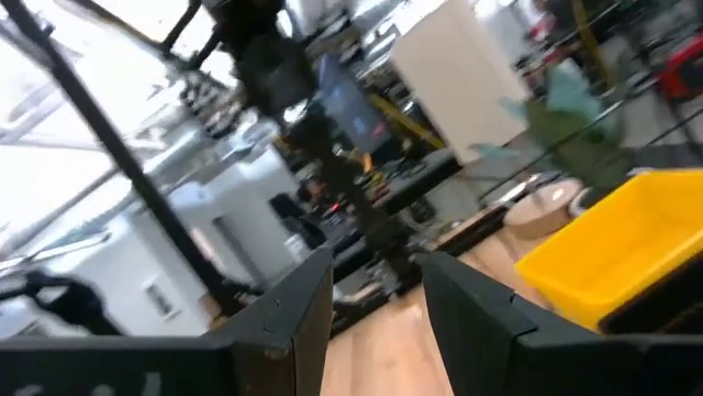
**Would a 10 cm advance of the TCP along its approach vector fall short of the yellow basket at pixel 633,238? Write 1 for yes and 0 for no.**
1

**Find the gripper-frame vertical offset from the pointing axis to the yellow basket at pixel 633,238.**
9.1 cm down

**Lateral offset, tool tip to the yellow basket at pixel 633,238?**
25.1 cm right

